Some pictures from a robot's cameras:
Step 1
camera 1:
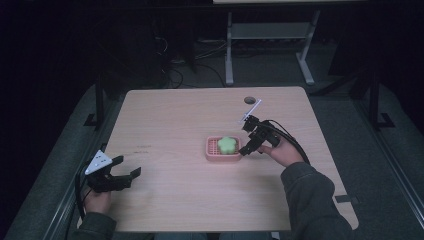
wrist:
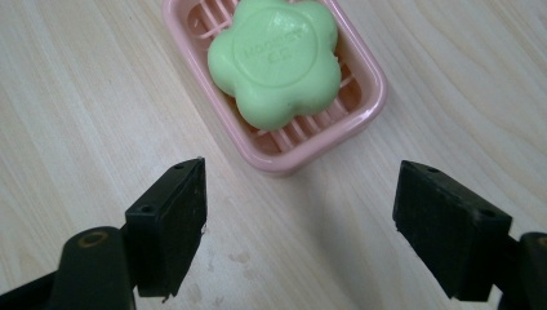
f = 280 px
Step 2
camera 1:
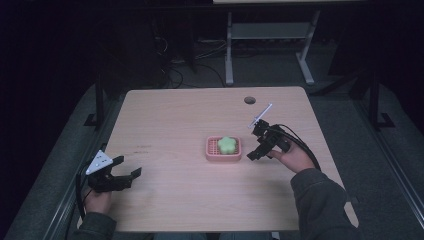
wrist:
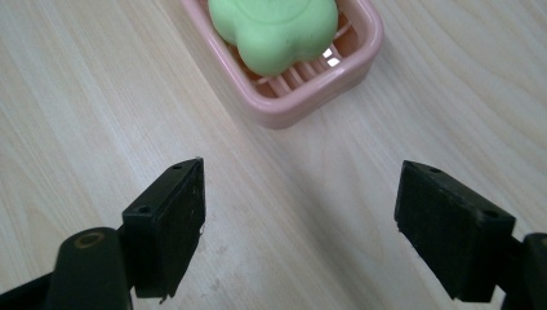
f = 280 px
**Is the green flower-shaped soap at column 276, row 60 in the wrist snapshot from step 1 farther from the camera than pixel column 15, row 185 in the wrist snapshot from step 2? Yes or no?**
no

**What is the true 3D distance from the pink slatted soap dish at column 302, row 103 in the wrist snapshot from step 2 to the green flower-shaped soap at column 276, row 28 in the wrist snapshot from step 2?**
about 3.7 cm

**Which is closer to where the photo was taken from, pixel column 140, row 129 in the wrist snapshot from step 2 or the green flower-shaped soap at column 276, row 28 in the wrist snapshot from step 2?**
the green flower-shaped soap at column 276, row 28 in the wrist snapshot from step 2

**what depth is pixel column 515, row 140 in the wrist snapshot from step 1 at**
about 16.4 cm

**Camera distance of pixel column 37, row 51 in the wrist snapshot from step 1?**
about 18.8 cm

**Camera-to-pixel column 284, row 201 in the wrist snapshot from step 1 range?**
about 16.7 cm

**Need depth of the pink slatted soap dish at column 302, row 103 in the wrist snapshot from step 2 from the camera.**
about 14.4 cm

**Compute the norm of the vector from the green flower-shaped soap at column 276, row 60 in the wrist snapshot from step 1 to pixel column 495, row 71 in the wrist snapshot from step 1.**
about 14.2 cm

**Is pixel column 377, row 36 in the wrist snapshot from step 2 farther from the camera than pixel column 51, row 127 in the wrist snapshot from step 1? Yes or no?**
no

